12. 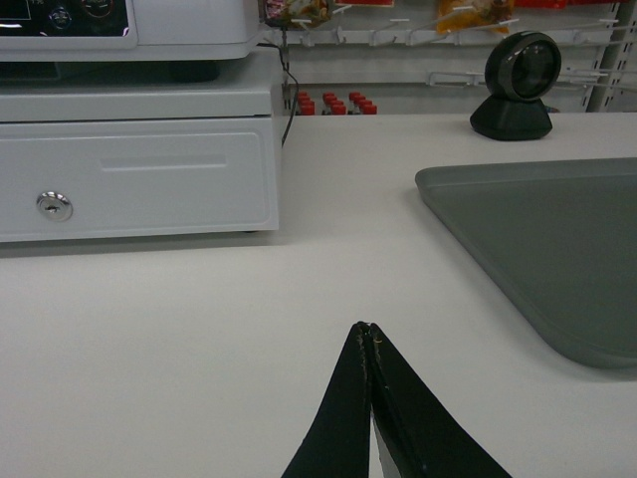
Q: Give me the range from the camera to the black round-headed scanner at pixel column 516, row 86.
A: 55.1 cm
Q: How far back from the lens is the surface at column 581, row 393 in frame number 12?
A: 18.7 cm
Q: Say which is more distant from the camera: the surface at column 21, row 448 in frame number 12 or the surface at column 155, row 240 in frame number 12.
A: The surface at column 155, row 240 in frame number 12
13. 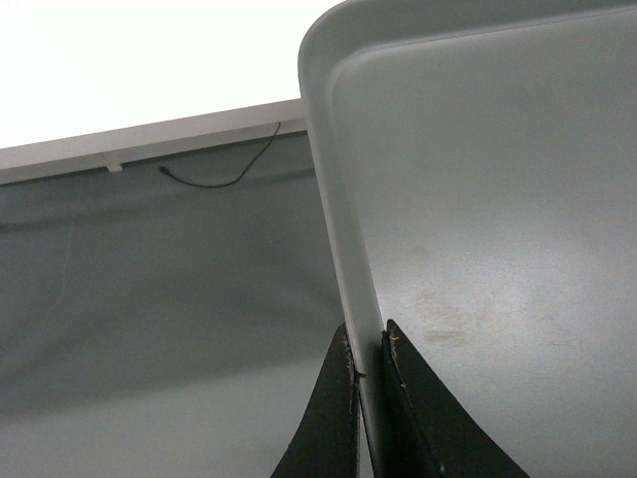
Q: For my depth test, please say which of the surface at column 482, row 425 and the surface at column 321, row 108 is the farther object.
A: The surface at column 321, row 108
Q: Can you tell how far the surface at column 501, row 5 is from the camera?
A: 14.5 cm
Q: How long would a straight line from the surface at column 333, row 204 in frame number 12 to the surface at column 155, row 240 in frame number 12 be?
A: 15.7 cm
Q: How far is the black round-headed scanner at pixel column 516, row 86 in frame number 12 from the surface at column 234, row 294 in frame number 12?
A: 50.2 cm
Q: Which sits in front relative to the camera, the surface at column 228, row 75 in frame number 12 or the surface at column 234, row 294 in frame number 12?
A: The surface at column 234, row 294 in frame number 12
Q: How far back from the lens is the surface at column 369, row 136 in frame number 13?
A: 13.4 cm
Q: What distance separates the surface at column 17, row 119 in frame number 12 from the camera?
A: 24.4 cm
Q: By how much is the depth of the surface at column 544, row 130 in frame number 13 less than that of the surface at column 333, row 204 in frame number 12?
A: 24.7 cm
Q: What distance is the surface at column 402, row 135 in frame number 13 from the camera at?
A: 13.4 cm
